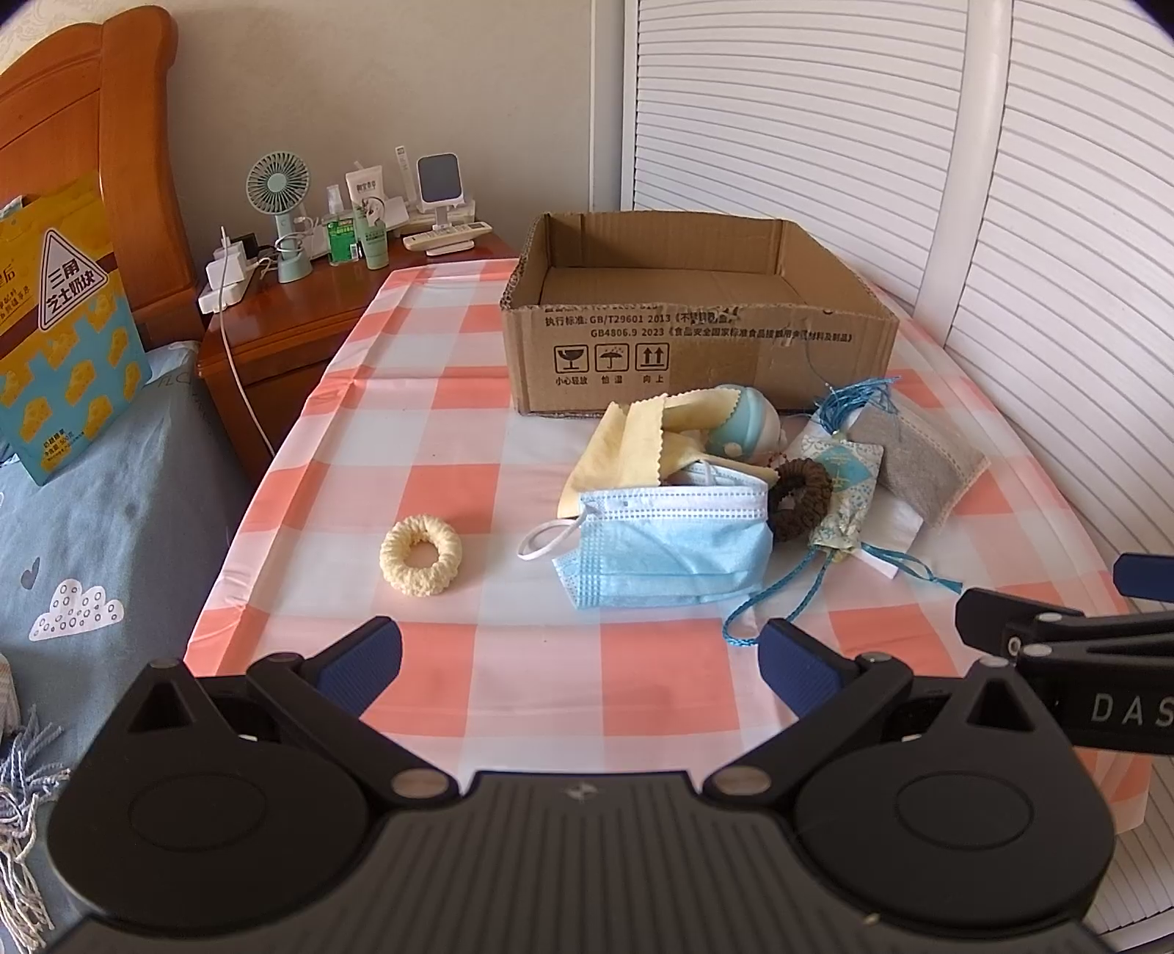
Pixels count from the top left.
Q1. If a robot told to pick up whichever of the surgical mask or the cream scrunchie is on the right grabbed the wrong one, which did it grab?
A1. the cream scrunchie

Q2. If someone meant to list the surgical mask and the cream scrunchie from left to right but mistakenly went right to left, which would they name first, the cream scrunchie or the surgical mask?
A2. the surgical mask

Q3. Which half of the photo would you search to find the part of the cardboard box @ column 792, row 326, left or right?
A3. right

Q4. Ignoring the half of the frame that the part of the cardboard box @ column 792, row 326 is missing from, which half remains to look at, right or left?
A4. right

